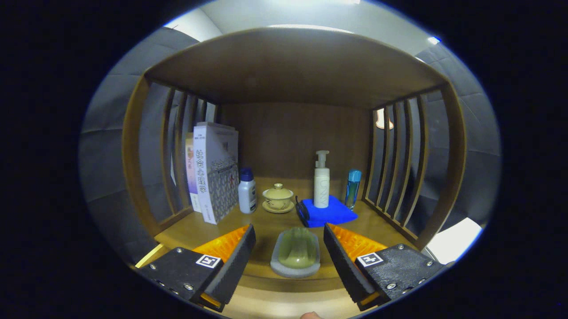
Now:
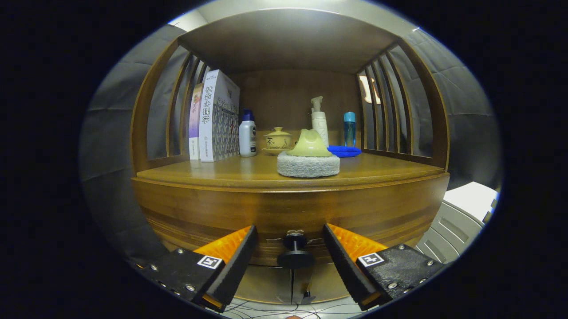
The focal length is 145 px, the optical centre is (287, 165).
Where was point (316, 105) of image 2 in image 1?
[321, 159]
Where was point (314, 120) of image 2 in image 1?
[317, 178]
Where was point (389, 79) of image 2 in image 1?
[410, 136]
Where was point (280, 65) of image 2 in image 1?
[284, 99]
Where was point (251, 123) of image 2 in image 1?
[250, 184]
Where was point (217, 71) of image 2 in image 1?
[205, 128]
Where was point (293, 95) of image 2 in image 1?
[297, 138]
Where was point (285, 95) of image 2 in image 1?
[288, 138]
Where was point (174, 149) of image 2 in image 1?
[177, 208]
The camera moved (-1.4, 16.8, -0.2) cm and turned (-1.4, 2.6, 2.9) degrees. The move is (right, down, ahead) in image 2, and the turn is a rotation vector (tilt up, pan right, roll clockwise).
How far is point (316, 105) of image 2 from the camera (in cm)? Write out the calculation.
Match in image 1: (321, 159)
Lens distortion: too large to triangulate
Depth ≈ 39.3 cm
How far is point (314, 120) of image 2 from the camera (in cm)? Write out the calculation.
Match in image 1: (317, 178)
Lens distortion: too large to triangulate
Depth ≈ 39.2 cm
